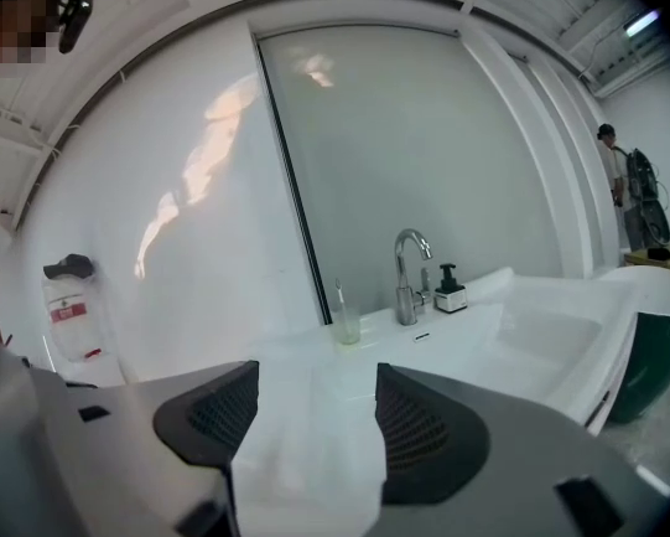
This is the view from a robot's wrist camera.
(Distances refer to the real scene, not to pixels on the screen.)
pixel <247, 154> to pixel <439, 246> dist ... 834 mm
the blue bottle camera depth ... no blue bottle visible
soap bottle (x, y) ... <451, 290>
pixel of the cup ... <349, 325>
